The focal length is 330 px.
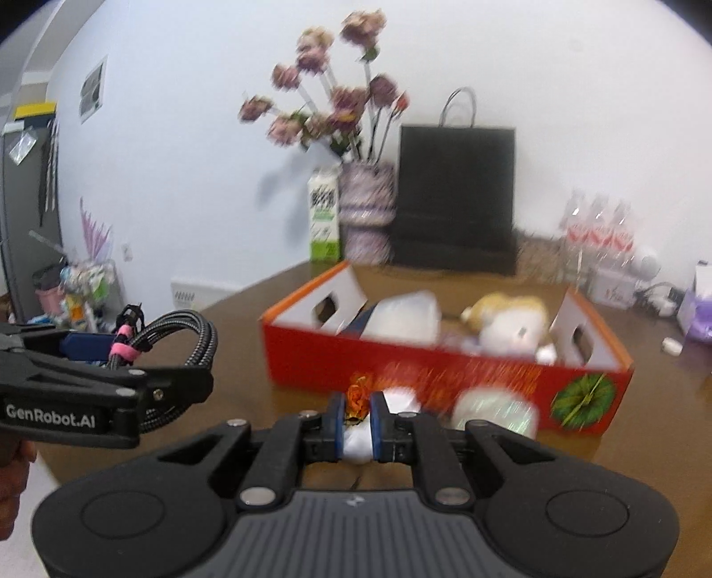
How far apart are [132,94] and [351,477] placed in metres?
1.77

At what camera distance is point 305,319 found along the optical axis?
36.0 centimetres

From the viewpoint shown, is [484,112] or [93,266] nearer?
[484,112]

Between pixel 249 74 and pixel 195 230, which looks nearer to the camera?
pixel 249 74

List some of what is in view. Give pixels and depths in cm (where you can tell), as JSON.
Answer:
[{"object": "shiny crumpled bag", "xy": [498, 408], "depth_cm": 20.2}, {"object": "red cardboard box", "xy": [426, 369], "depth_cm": 25.8}, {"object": "plush toy", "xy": [511, 320], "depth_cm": 32.3}, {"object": "small orange wrapper", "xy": [356, 395]}]

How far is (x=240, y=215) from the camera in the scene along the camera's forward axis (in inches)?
39.96

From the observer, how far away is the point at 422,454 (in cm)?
7.4

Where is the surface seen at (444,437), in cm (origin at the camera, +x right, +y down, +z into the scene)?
(2.3, 3.2, 8.3)

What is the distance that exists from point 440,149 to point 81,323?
1.96 m

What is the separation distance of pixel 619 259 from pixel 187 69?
1.53 metres

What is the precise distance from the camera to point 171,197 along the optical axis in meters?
1.12

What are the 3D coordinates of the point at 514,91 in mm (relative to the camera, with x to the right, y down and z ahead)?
(371, -542, 578)

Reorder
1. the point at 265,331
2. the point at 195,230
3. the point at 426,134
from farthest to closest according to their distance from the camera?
the point at 195,230, the point at 426,134, the point at 265,331

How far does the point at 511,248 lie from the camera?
2.063 feet

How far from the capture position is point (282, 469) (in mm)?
67

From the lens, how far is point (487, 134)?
56.3cm

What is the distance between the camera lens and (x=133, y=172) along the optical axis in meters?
1.17

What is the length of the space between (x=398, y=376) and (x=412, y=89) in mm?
747
